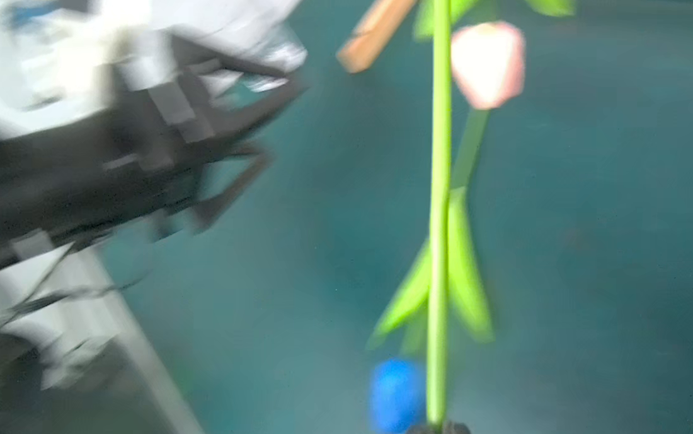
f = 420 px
(1) What is the distance between the camera and the spot at (654,109), in centimetres? Tell me briefly.
Solution: About 26.8 cm from the camera.
(2) The spot at (208,267) — depth, in centimetres? Tell me briefly.
Solution: 45.2 cm.
(3) distance from the spot at (594,313) to the spot at (93,173), in centimetres? Tell me briefly.
Solution: I'd say 28.0 cm.
(4) How far does the spot at (380,419) lie from the point of view of this shot, in centimetres? Tell me briefly.
Solution: Depth: 24.6 cm.
(5) The spot at (93,173) is how far from the camera, in centimetres? Tell me briefly.
Solution: I'd estimate 23.6 cm.
